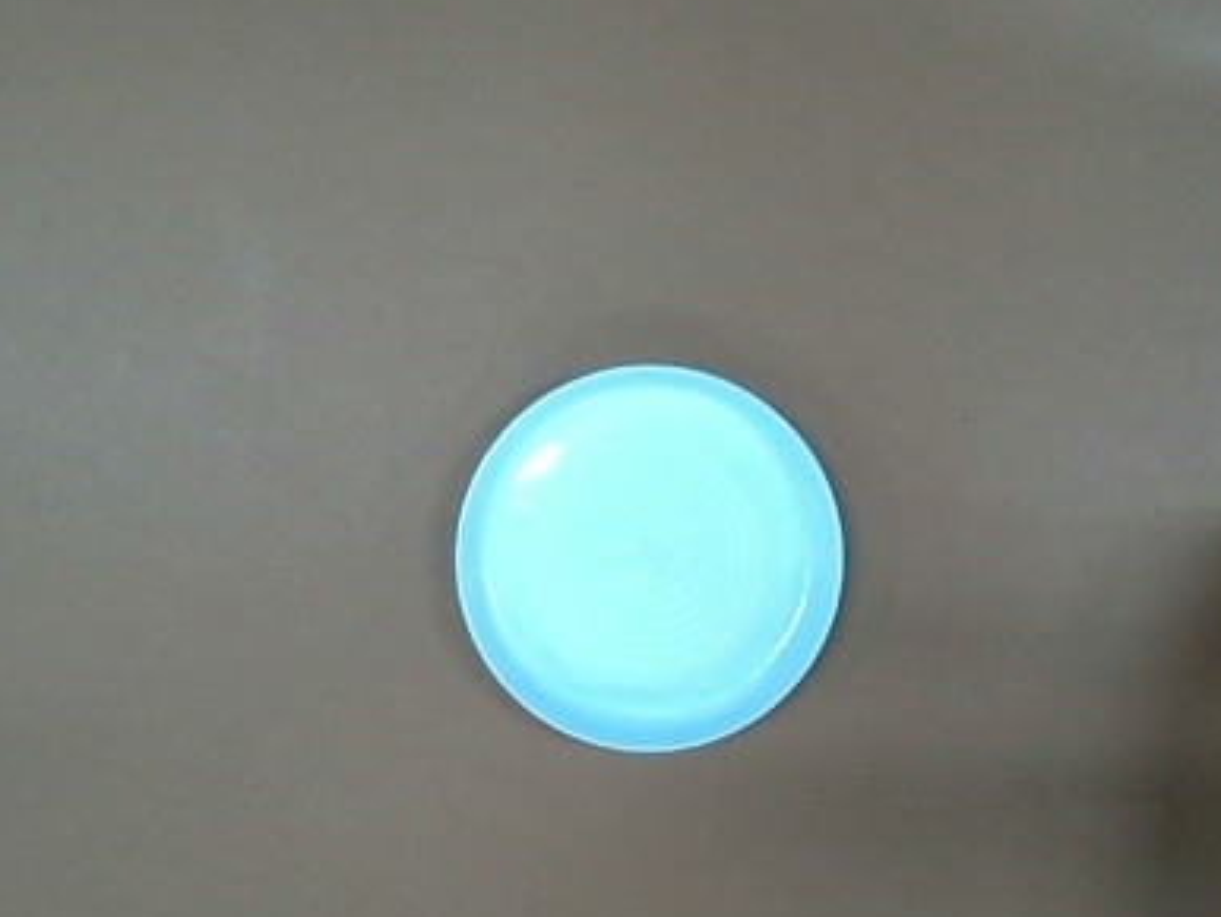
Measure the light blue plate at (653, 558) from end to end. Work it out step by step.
True span ≈ 18.6 cm
Edge pixels: (457, 559), (842, 559)
Span in pixels = 842 − 457 = 385 px
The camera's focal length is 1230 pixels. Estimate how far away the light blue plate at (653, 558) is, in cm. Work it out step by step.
Distance from the camera = focal length × true span / span in pixels = 1230 × 18.6 / 385 = 59.4 cm
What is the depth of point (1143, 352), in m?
0.614
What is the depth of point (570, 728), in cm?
59.7
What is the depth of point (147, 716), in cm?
59.9
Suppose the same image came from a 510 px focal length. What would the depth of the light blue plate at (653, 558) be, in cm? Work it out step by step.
Distance from the camera = focal length × true span / span in pixels = 510 × 18.6 / 385 = 24.6 cm
